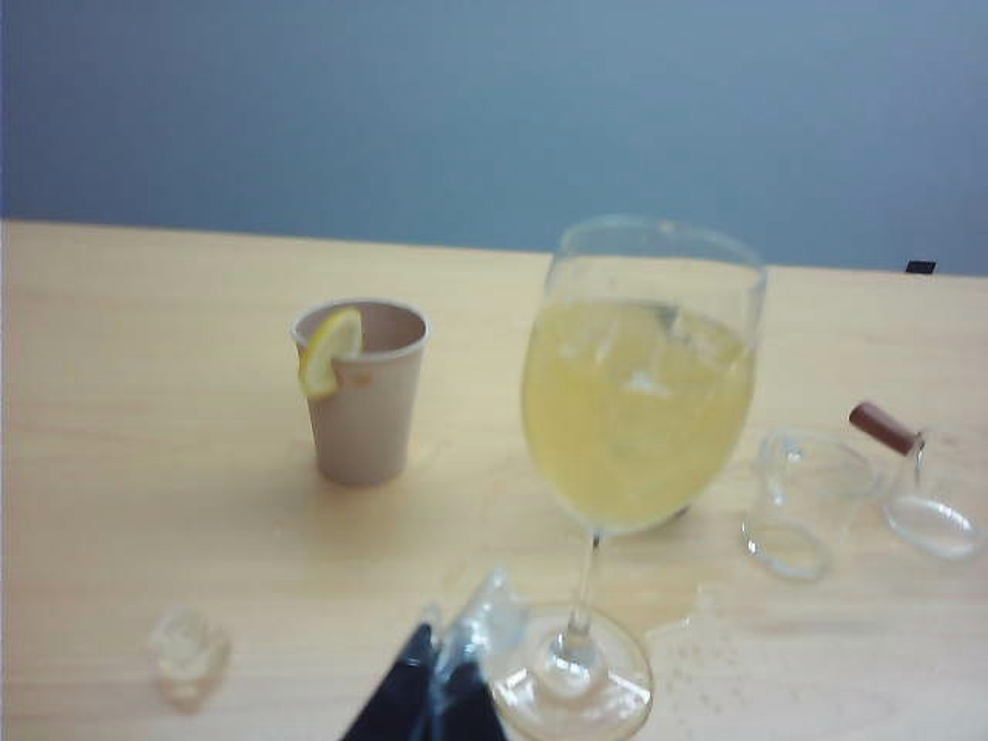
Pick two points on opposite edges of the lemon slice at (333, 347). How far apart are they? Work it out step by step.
True span ~ 4.8 cm
Edges: (304, 393), (356, 311)
Span in the image = sqrt((356 - 304)**2 + (393 - 311)**2) = 97 px
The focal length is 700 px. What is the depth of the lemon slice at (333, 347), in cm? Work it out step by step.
Distance from the camera = focal length * true span / span in the image = 700 * 4.8 / 97 = 34.6 cm
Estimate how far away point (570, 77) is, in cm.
173.9
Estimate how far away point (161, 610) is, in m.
0.324
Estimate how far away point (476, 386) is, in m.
0.530
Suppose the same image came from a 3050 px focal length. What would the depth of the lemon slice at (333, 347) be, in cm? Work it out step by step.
Distance from the camera = focal length * true span / span in the image = 3050 * 4.8 / 97 = 150.9 cm
